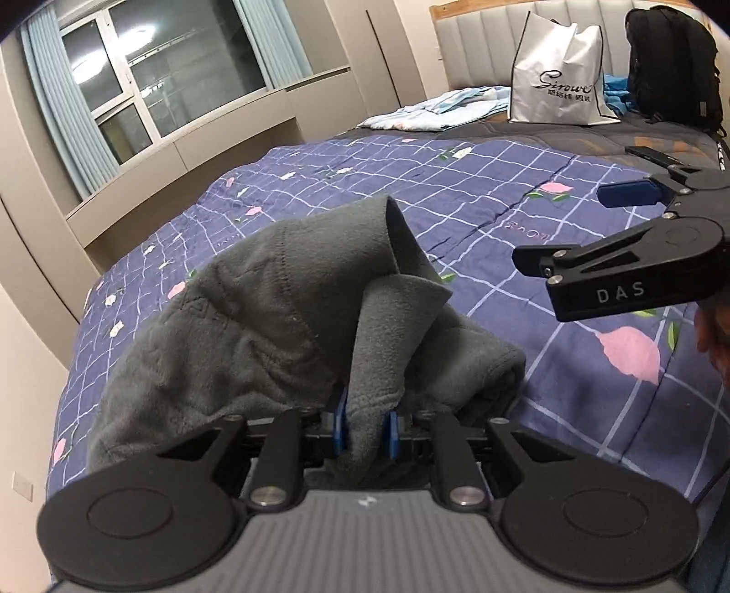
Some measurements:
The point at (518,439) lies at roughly 8.4 cm from the camera.
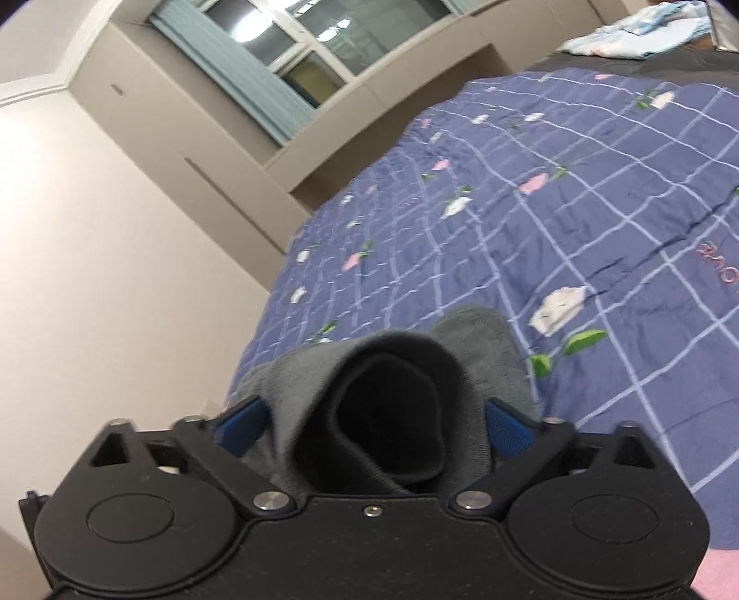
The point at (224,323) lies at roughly 162.2 cm from the camera.
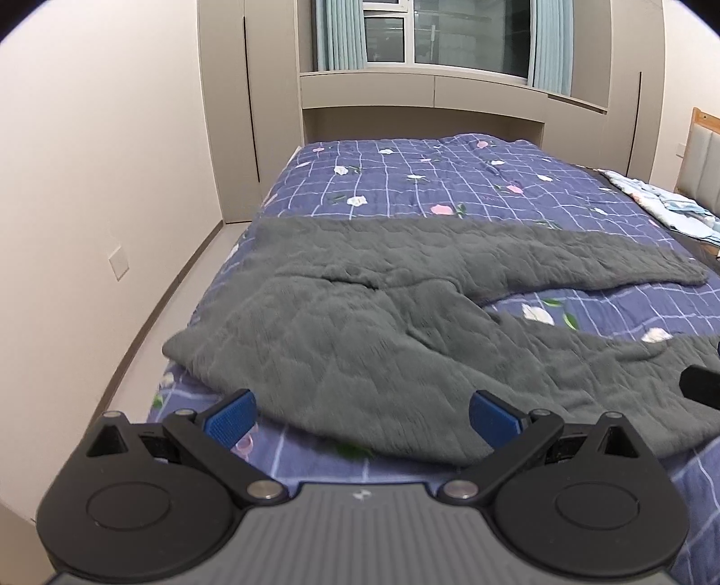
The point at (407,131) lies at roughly 169.0 cm from the camera.
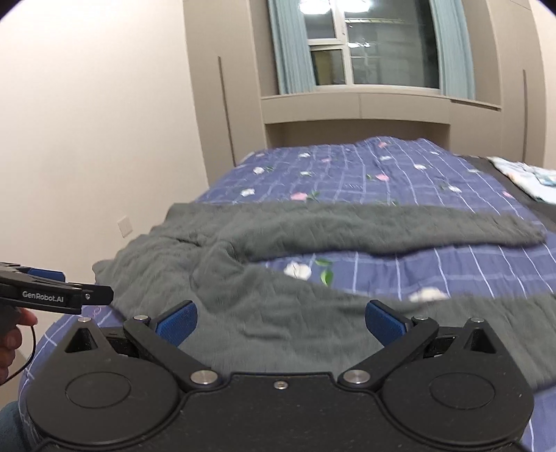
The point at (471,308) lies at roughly 22.8 cm from the camera.
